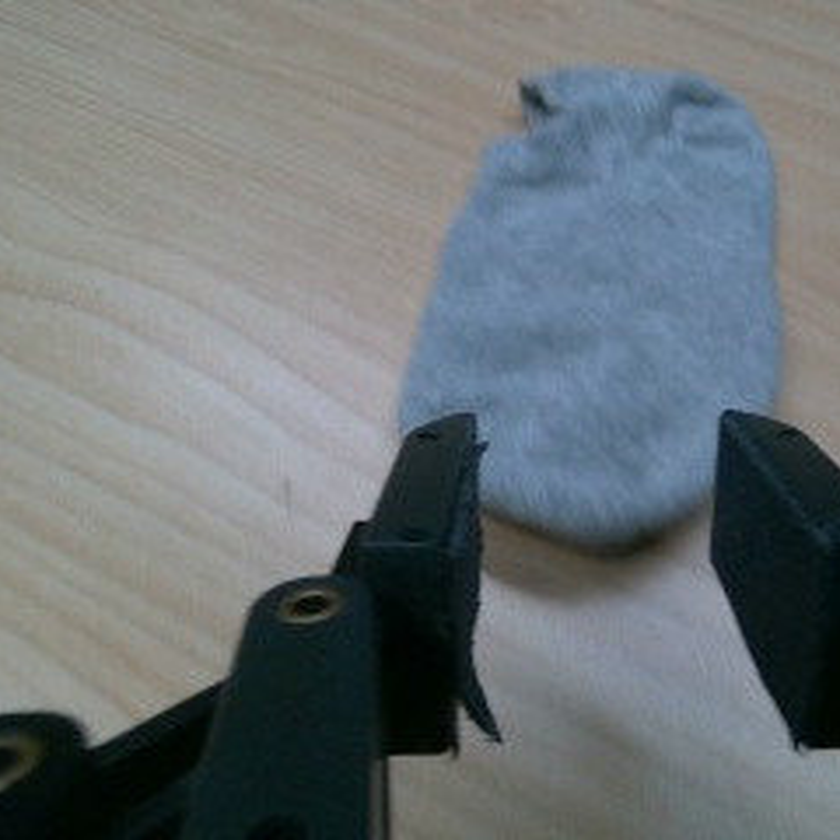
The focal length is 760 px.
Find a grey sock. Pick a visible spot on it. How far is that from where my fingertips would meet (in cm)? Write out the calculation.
Where the fingertips would meet: pixel (594, 464), depth ~ 11.2 cm
Grey sock: pixel (607, 278), depth ~ 18.5 cm
Ahead = object depth - fingertip depth = 18.5 - 11.2 = 7.3 cm
Right of the fingertips ~ 0.9 cm
Down from the fingertips ~ -4.1 cm
Total distance = sqrt(ahead**2 + right**2 + down**2) = sqrt(7.3**2 + 0.9**2 + (-4.1)**2) = 8.4 cm
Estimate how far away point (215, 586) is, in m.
0.141
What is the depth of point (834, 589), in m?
0.069
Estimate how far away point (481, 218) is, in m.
0.199
